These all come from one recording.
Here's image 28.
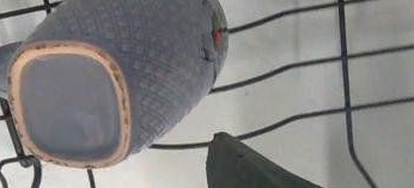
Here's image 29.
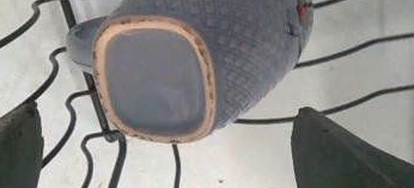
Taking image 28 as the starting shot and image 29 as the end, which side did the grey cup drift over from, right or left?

Left

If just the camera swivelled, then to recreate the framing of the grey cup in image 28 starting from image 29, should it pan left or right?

Right

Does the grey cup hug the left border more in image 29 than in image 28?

No

